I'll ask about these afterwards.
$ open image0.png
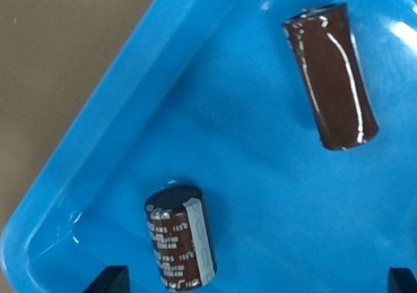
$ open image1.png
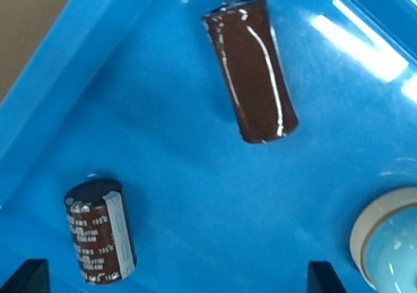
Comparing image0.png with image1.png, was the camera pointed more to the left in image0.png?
Yes

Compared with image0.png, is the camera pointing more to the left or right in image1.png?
Right

